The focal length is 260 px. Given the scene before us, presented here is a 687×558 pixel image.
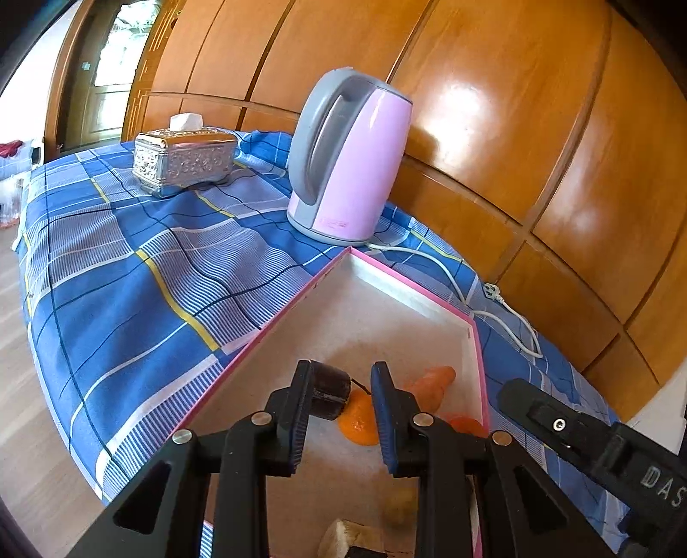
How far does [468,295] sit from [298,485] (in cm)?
42.0

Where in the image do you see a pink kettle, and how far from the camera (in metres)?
(348, 158), 0.299 metres

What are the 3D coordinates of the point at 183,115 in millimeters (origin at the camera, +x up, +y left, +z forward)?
(307, 264, 300)

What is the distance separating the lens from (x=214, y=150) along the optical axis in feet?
1.19

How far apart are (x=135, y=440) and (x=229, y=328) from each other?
111 millimetres

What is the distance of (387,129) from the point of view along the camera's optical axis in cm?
28.6

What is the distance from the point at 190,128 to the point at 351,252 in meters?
0.35

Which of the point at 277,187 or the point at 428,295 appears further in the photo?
the point at 277,187

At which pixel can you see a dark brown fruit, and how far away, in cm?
(329, 395), 13.8 cm

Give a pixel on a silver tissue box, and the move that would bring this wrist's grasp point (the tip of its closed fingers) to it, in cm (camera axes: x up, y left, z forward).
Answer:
(185,160), offset (25.1, 24.3, 18.7)

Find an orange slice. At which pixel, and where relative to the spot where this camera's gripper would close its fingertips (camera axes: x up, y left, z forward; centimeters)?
(359, 423), offset (-3.9, -1.1, 1.3)

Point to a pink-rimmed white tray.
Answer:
(399,295)

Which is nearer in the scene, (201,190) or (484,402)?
(484,402)

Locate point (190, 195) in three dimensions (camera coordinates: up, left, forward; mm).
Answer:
(166, 242, 350)

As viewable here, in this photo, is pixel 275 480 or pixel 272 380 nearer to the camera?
pixel 275 480

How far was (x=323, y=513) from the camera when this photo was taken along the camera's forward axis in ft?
0.37

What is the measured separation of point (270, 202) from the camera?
1.361 ft

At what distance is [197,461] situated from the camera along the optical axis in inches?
2.35

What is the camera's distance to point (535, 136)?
1.073 feet

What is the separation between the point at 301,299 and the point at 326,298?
47mm

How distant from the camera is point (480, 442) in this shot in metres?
0.07

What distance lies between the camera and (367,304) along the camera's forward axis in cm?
28.6
